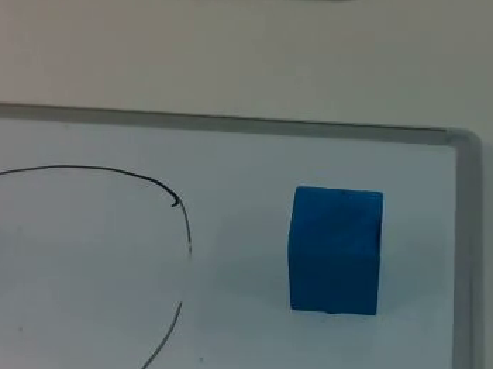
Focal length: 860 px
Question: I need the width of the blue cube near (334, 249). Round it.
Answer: Roughly 5 centimeters.

